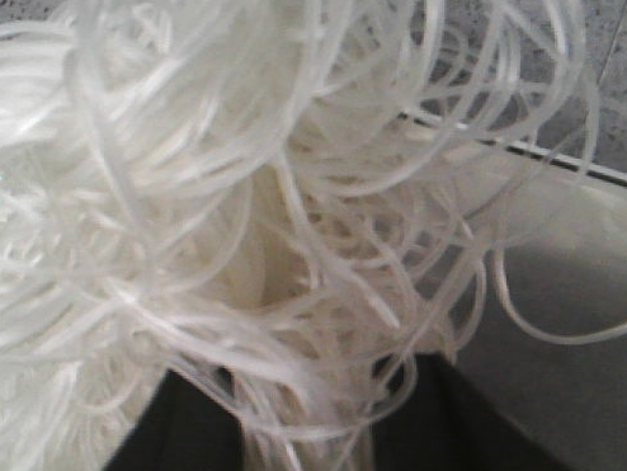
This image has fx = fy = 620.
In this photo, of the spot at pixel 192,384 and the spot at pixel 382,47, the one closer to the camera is the spot at pixel 192,384.
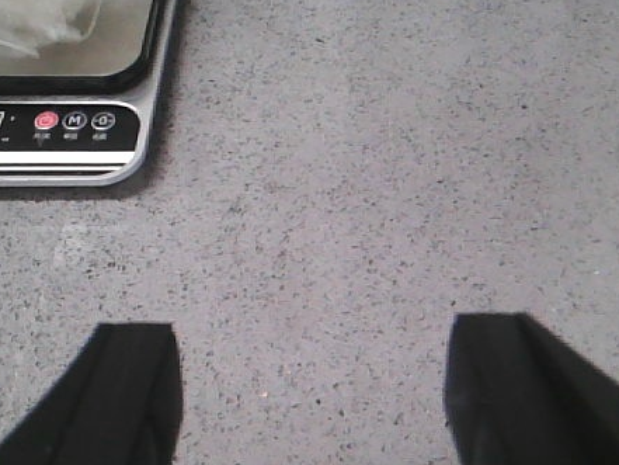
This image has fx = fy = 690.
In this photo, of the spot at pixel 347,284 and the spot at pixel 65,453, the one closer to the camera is the spot at pixel 65,453.
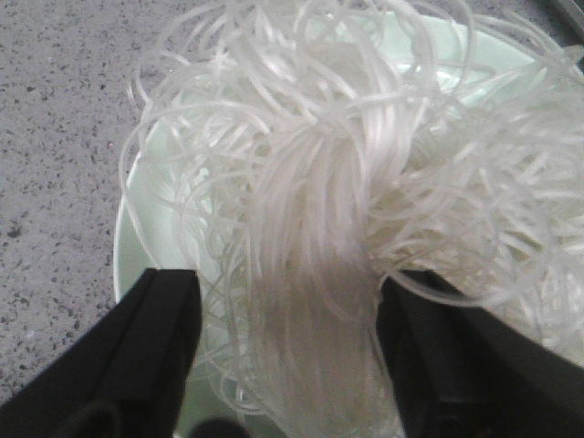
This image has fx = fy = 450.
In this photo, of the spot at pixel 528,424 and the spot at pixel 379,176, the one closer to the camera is the spot at pixel 528,424.
